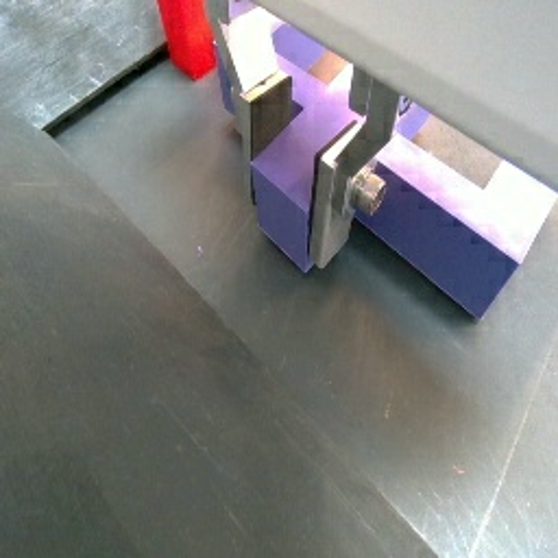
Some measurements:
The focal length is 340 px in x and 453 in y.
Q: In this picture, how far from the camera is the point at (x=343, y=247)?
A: approx. 6.2 inches
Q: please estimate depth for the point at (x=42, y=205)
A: approx. 5.0 inches
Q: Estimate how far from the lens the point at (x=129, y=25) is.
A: approx. 9.0 inches
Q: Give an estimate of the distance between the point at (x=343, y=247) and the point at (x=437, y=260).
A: approx. 1.6 inches
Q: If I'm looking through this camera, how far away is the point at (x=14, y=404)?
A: approx. 2.4 inches
